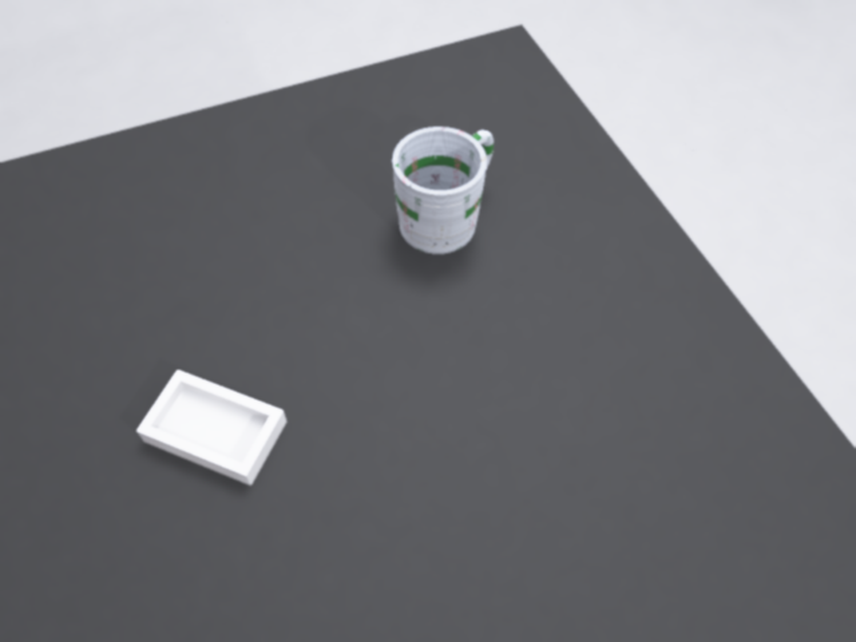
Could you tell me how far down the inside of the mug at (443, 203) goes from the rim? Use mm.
around 74 mm
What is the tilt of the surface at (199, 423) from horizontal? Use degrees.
around 0°
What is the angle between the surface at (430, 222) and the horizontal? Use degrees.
around 87°
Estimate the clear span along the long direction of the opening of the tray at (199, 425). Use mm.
around 73 mm
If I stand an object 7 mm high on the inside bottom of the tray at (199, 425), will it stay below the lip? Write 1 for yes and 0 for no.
1
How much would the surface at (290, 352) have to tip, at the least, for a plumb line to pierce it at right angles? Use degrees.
around 0°
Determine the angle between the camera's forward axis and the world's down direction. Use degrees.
around 33°
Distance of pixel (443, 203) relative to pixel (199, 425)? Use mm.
around 243 mm
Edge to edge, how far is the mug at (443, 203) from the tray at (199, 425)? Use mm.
around 184 mm
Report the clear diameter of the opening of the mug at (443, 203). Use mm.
around 65 mm
